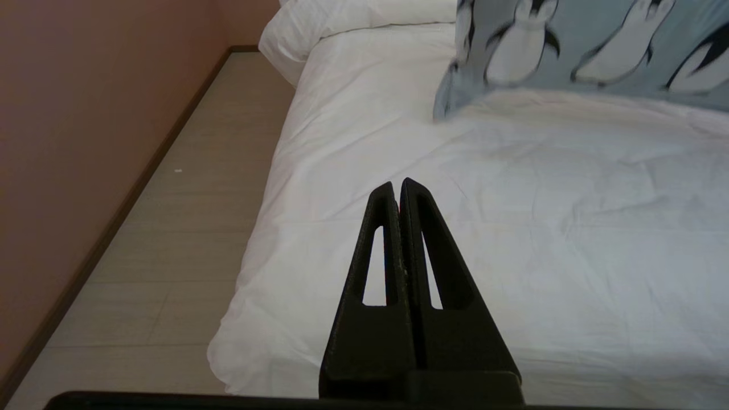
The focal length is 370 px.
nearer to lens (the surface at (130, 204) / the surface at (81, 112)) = surface at (81, 112)
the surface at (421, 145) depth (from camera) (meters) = 0.58
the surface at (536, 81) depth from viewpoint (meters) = 0.50
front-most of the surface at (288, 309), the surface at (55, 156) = surface at (288, 309)
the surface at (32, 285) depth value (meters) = 0.97
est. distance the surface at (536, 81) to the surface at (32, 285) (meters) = 1.26
